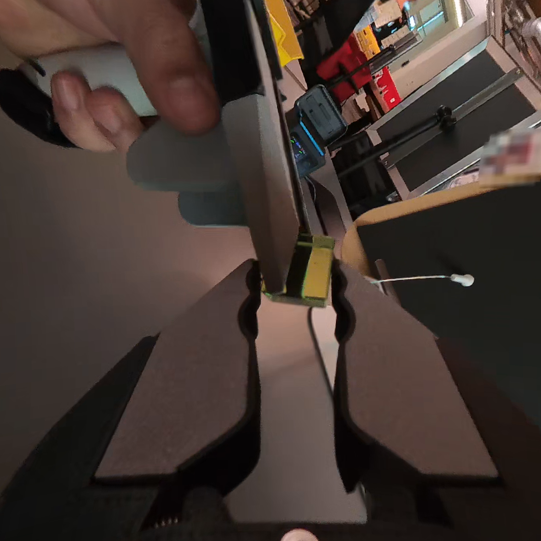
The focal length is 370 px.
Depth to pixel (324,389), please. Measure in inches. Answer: 14.2 in
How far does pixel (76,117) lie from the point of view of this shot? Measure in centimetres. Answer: 17.2 cm
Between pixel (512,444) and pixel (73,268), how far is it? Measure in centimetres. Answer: 20.4 cm
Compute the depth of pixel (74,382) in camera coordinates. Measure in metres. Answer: 0.176 m
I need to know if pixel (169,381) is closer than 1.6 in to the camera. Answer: no
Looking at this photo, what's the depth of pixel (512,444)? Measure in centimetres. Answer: 6.3 cm
